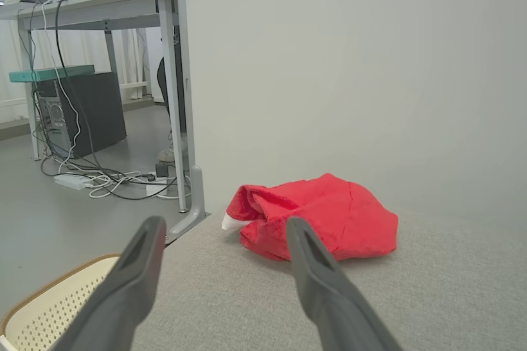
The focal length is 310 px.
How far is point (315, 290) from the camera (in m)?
0.078
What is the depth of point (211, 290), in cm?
32.0
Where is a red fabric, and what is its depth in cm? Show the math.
Location: (331, 202)
Opposite edges: (231, 216), (396, 216)
Apparent size = 396 - 231 = 165 px
Actual size ≈ 19.2 cm
Depth = focal length * actual size / apparent size = 310 * 19.2 / 165 = 36.1 cm
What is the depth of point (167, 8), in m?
0.945
